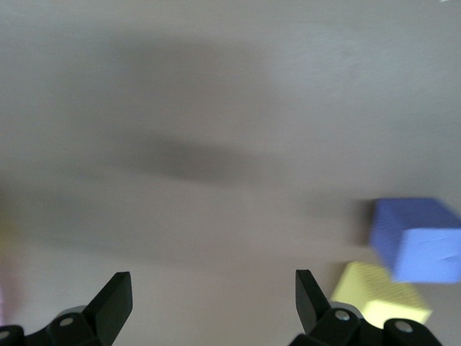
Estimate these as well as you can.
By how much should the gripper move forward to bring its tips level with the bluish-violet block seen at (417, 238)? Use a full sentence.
In the gripper's forward direction, the gap from the tips to the bluish-violet block seen at (417, 238) measures 8.6 centimeters.
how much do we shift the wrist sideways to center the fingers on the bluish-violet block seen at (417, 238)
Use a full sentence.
The horizontal offset in the image from the tool tip to the bluish-violet block seen at (417, 238) is 18.0 centimeters right.
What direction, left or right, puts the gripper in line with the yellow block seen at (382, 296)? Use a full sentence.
Relative to the gripper, the yellow block seen at (382, 296) is on the right.
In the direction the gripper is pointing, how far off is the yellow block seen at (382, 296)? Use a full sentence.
The axial distance from the jaws to the yellow block seen at (382, 296) is 11.3 centimeters.
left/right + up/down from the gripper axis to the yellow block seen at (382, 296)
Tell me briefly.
Move 16.8 centimeters right and 8.1 centimeters down.
